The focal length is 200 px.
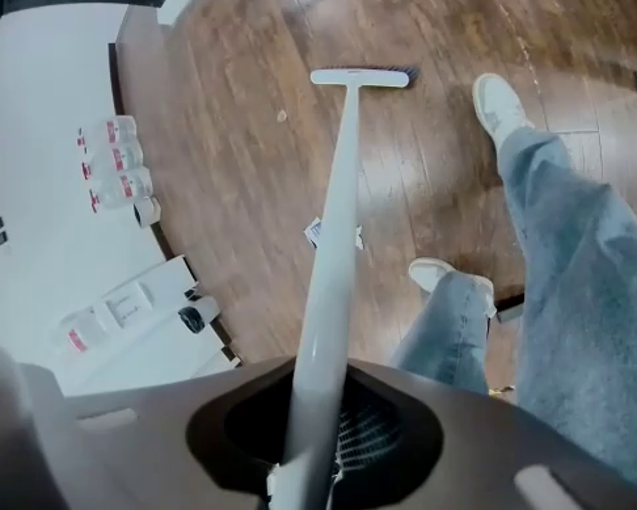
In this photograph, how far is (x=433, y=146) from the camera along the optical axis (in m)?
0.426

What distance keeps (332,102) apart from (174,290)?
68.38 inches

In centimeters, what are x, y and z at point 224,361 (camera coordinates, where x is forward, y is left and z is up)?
(199.3, 108.0, -121.3)

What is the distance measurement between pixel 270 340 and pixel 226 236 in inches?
32.01

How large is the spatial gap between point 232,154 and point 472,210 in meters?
0.901

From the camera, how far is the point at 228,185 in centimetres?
86.7

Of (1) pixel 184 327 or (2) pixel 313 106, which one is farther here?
(1) pixel 184 327

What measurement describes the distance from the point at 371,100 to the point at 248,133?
48.1 cm

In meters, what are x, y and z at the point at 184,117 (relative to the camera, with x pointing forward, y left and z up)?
(0.825, 0.721, 0.740)

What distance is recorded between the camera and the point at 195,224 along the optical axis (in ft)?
3.934

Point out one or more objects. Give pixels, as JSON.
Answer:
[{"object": "broom", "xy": [329, 256]}]

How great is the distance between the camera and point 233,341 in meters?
1.883

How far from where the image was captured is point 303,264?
840 millimetres

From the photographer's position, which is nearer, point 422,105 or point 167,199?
point 422,105

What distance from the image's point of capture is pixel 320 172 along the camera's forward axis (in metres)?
0.618

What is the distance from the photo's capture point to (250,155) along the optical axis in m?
0.725

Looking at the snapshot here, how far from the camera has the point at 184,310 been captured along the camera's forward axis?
1.408 metres
